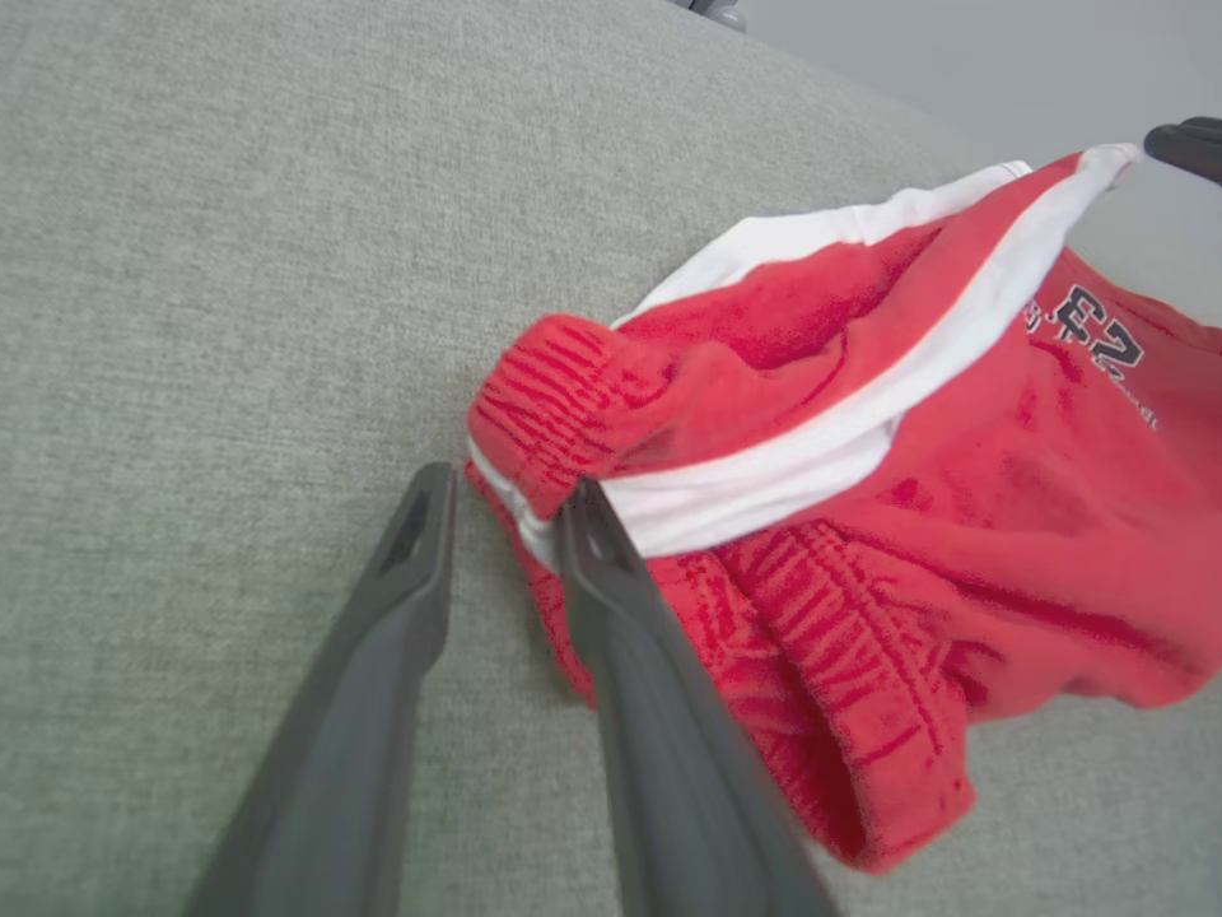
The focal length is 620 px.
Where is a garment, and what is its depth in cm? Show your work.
Location: (962, 488)
Endpoints: (747, 220), (1031, 709)
Size in the image = √((1031 - 747)² + (709 - 220)²) = 565 px
True size ≈ 13.4 cm
Depth = focal length × true size / size in the image = 620 × 13.4 / 565 = 14.7 cm
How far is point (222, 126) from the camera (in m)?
0.140
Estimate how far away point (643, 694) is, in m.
0.064
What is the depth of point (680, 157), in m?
0.193
